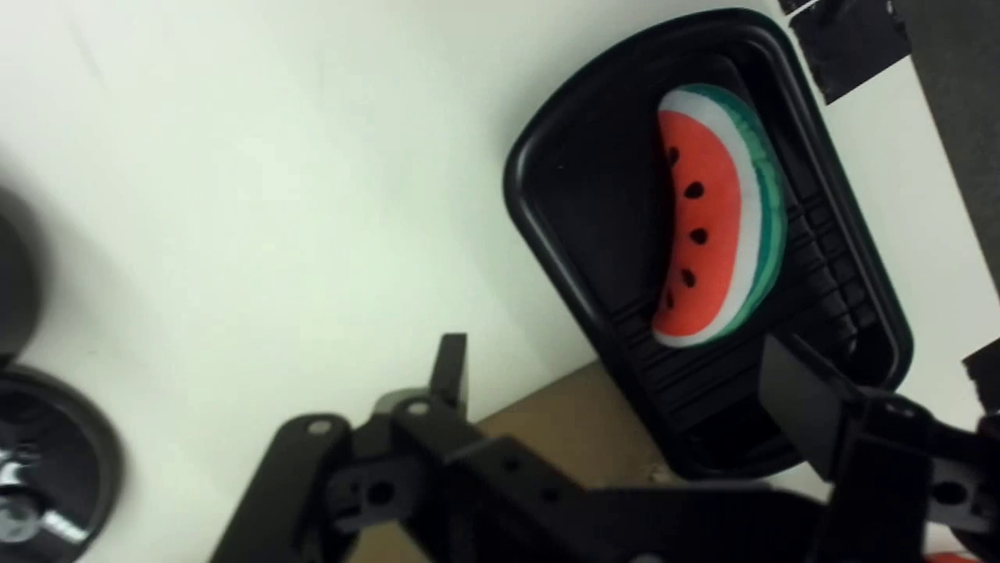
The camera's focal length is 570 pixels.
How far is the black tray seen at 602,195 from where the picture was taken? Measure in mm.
About 301mm.
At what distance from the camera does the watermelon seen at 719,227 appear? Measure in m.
The depth is 0.276m.
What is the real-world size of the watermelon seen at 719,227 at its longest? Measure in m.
around 0.125m
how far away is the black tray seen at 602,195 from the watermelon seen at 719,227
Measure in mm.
~61mm
